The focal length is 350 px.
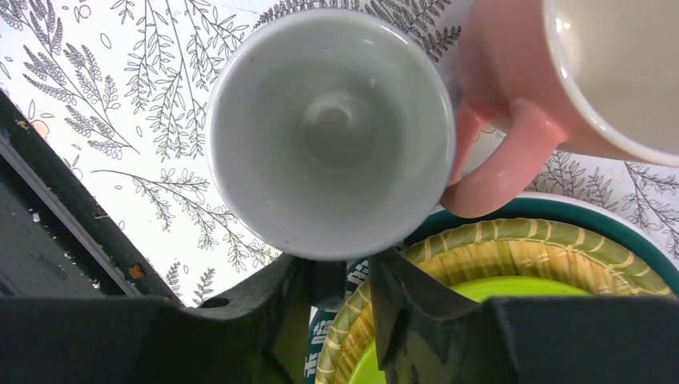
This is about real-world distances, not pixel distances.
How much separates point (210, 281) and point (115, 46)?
0.134 m

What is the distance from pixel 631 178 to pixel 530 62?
0.146 metres

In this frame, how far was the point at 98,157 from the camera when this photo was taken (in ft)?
0.609

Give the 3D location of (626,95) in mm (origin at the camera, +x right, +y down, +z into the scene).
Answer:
(111, -39, 134)

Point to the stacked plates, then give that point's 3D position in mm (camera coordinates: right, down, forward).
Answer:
(496, 256), at (68, 27, 153)

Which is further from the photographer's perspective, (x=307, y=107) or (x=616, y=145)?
(x=307, y=107)

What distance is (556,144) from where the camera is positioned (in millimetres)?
94

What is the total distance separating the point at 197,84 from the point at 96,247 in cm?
11.1

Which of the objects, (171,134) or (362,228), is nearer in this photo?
(362,228)

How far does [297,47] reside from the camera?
0.095 metres

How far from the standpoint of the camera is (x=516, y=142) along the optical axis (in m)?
0.093

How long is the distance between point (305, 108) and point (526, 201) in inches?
4.01

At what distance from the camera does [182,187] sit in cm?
18.8

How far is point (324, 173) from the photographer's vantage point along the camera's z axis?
0.403ft

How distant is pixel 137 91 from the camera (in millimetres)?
179

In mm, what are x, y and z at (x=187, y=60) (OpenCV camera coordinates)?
(-79, -69, 176)

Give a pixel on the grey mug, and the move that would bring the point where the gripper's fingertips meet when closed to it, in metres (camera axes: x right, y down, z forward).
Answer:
[332, 132], offset (-0.003, -0.041, -0.027)

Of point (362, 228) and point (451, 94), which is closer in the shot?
point (362, 228)

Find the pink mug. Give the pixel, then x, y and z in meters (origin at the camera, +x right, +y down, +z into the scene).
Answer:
(560, 72), at (0.048, -0.027, 0.076)

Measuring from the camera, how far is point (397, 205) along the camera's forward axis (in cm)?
10.2
